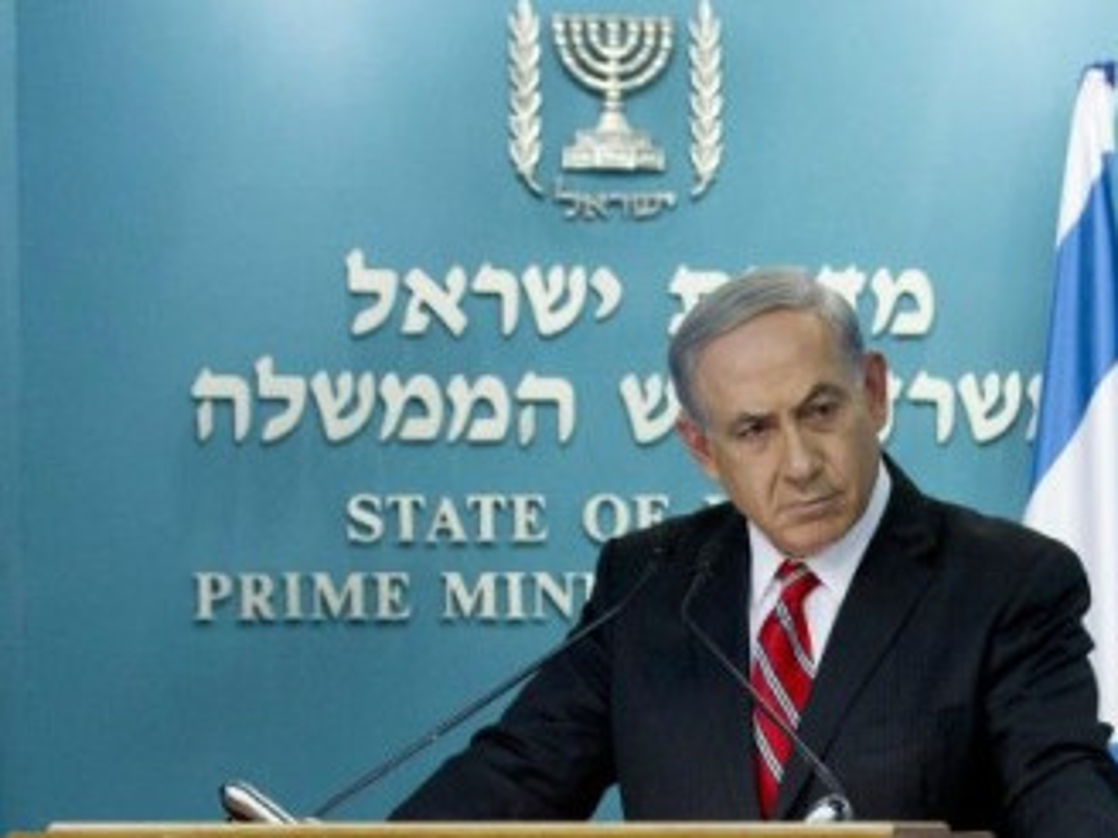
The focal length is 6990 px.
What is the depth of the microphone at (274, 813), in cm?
628.1
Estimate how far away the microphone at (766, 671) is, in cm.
695.3
